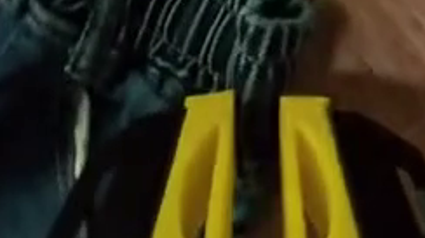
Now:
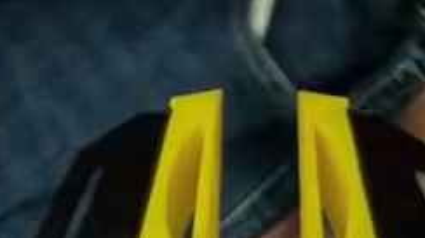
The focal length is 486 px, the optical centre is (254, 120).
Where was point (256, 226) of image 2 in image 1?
out of view
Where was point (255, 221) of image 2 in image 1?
out of view
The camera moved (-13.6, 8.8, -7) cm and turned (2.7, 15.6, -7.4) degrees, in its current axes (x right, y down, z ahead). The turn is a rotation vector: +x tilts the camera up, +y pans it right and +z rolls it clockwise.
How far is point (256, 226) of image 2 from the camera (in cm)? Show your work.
Same point in image 1: out of view, so can't triangulate
Depth ≈ 25.3 cm
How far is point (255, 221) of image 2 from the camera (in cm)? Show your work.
Same point in image 1: out of view, so can't triangulate
Depth ≈ 25.4 cm
